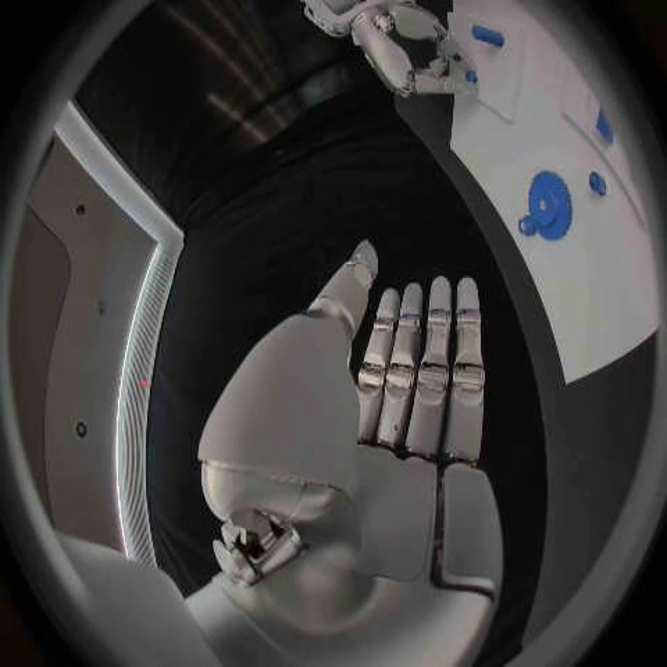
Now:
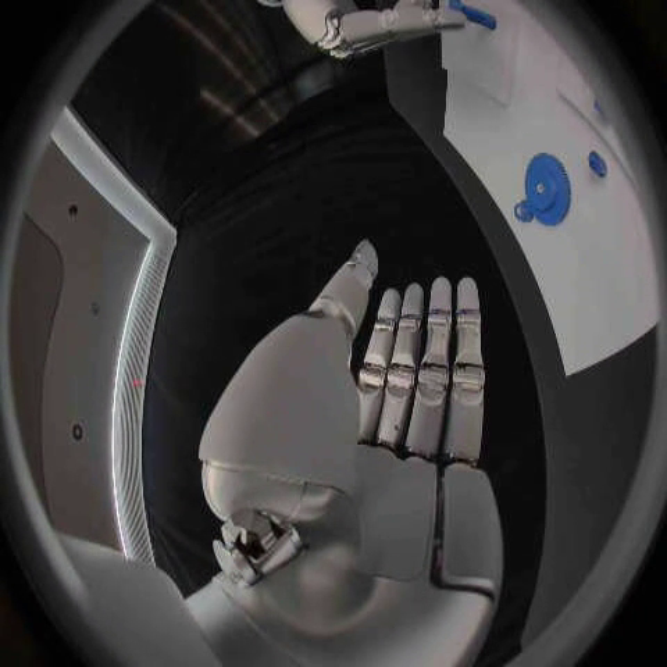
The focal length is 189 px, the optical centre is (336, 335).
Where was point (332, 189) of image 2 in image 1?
[339, 196]
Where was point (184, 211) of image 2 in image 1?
[191, 215]
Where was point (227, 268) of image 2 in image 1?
[233, 271]
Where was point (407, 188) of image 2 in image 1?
[413, 195]
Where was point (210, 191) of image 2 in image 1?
[217, 194]
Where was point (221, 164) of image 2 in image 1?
[229, 168]
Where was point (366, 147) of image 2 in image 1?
[372, 155]
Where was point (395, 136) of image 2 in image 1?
[401, 144]
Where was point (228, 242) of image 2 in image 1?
[235, 245]
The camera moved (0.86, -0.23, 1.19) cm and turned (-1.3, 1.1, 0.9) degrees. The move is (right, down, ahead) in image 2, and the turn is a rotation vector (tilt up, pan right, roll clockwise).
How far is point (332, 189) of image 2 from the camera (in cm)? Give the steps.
Match in image 1: (339, 196)
Lens distortion: too large to triangulate
Depth: about 93.2 cm
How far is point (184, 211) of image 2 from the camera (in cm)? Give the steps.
Match in image 1: (191, 215)
Lens distortion: too large to triangulate
Depth: about 135.1 cm
